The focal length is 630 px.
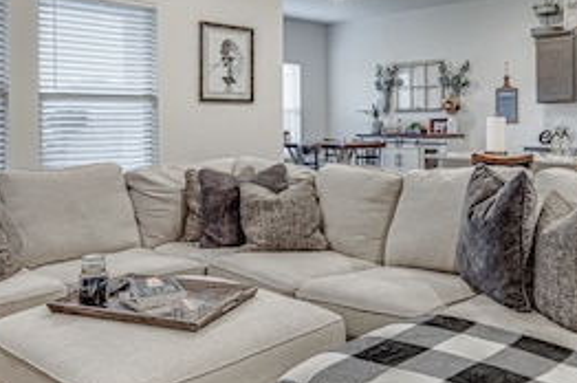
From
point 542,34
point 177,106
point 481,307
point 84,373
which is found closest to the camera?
point 84,373

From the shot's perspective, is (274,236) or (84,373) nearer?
(84,373)

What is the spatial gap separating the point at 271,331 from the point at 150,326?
1.31 ft

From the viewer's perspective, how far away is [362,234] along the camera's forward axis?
3372 millimetres

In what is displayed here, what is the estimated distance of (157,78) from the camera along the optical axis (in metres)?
4.97

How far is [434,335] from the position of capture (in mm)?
1906

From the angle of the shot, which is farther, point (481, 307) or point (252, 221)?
point (252, 221)

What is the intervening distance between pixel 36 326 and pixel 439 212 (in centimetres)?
180

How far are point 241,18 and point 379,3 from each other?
3.19 meters

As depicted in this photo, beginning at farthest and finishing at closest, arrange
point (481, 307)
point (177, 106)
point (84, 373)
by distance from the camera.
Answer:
point (177, 106)
point (481, 307)
point (84, 373)

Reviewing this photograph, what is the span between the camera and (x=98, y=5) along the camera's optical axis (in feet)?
15.3

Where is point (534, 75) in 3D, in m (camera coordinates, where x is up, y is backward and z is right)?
(1.36, -7.23, 2.90)

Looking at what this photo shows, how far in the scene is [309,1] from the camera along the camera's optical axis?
7963 mm

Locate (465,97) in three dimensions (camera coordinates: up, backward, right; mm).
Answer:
(1205, -7956, 2290)

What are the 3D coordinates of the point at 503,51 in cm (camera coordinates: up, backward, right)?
(171, -755, 264)

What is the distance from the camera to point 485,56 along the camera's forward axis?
7.75m

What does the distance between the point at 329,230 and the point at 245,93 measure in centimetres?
234

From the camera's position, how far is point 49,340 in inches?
81.5

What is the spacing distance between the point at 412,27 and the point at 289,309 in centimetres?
694

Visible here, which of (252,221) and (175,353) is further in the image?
(252,221)

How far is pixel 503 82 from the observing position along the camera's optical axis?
755cm

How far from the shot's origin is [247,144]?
18.3 ft

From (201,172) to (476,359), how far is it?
2.44 meters
